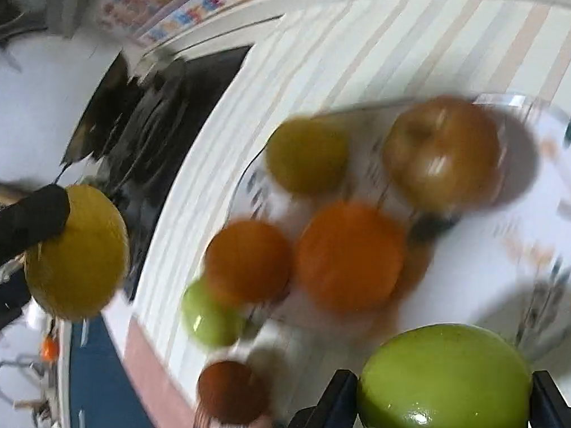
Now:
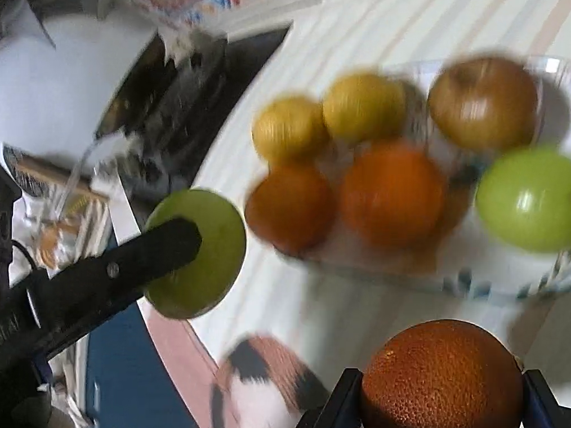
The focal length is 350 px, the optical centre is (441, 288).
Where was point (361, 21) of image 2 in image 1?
[320, 42]
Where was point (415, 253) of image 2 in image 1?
[376, 313]
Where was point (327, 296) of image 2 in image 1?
[293, 356]
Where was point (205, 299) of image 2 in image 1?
moved
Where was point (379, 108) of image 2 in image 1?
[332, 160]
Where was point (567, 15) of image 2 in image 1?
[536, 34]
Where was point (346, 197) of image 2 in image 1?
[301, 263]
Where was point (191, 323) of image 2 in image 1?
[166, 365]
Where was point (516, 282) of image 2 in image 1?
hidden
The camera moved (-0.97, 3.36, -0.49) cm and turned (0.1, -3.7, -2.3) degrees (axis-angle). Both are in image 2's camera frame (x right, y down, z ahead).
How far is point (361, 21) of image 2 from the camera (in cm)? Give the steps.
Match in image 1: (320, 42)
Lens distortion: too large to triangulate
Depth ≈ 30.0 cm
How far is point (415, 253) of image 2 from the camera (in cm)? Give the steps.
Match in image 1: (376, 313)
Lens distortion: small
With the camera's turn undone = (376, 313) rotated by (-0.1, 3.7, 2.3) degrees = (398, 311)
Parallax in y = 311 − 253 = 58 px
Pixels from centre = 311 − 288 = 23 px
Depth = (focal length × move down − pixels from centre × move ahead) ÷ parallax = (350 × 3.36 − 23 × (-0.49)) ÷ 58 = (1176 − (-11.27)) ÷ 58 = 1187.27 ÷ 58 = 20.5 cm
